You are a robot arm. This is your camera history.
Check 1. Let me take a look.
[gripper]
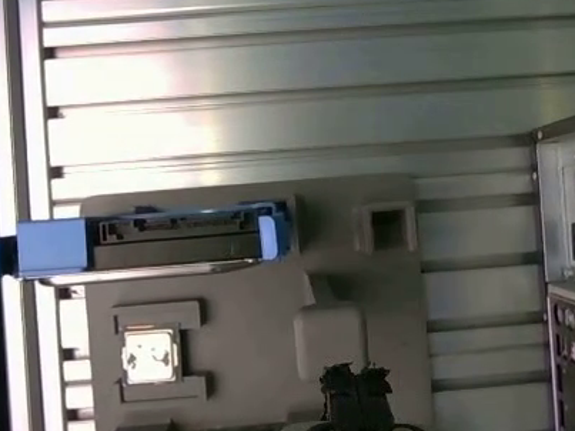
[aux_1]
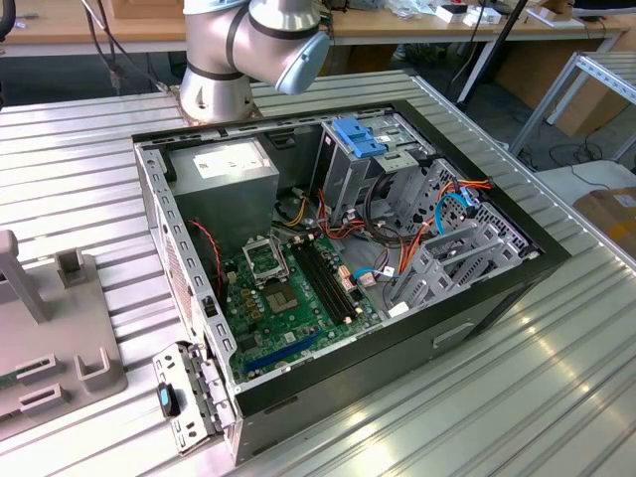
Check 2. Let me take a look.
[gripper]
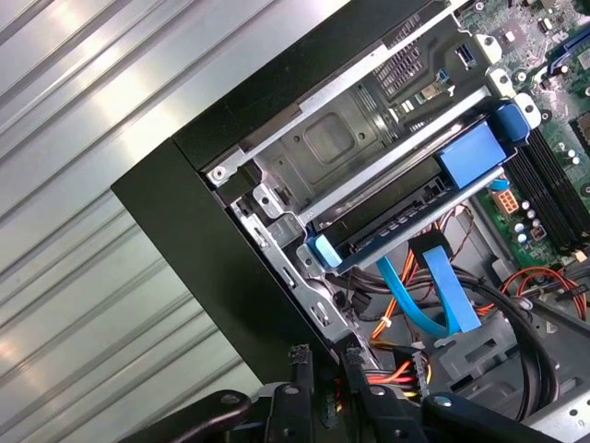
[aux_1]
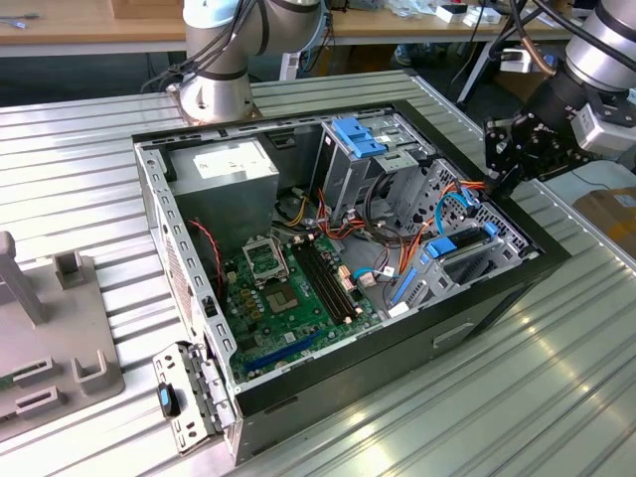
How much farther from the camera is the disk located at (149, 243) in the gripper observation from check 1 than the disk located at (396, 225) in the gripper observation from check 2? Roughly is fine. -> 3 cm
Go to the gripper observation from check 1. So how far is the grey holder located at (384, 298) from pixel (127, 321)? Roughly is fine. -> about 16 cm
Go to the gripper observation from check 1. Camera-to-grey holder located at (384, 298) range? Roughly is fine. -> about 37 cm
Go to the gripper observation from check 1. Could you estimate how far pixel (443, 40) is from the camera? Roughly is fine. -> about 37 cm
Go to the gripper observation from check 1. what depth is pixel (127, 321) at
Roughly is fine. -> about 36 cm
